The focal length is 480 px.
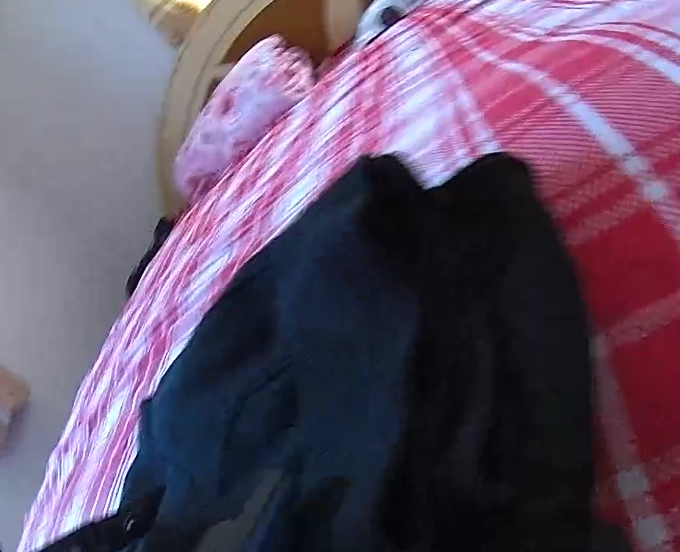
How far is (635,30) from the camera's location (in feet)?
0.62

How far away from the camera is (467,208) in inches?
5.67

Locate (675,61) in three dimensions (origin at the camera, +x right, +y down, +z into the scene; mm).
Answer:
(132, -97, 150)

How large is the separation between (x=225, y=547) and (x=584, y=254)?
126mm

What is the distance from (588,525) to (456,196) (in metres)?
0.10

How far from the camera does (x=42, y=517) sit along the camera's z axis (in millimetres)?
567

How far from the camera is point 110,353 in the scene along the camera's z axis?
2.944 feet

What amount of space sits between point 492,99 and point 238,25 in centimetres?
179.6

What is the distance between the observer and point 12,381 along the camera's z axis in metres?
1.50

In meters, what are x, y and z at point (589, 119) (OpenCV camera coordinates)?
(0.095, -0.066, 0.166)

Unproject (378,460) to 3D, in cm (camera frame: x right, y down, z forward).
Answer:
(0.8, 4.2, 10.4)

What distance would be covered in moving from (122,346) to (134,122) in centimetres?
154.3

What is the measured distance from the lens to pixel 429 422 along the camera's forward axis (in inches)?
4.14

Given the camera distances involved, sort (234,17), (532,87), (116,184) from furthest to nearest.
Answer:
(116,184) > (234,17) > (532,87)

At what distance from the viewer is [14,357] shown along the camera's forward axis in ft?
5.36

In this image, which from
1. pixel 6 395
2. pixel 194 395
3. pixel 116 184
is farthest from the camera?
pixel 116 184

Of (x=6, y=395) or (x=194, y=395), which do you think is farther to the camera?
(x=6, y=395)

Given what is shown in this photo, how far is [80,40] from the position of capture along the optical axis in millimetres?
1785

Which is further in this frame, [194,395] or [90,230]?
[90,230]

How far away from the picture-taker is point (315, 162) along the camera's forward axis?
0.61 meters

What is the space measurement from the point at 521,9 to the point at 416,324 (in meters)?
0.59

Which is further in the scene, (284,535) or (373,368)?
(373,368)

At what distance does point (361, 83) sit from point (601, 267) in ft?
2.68
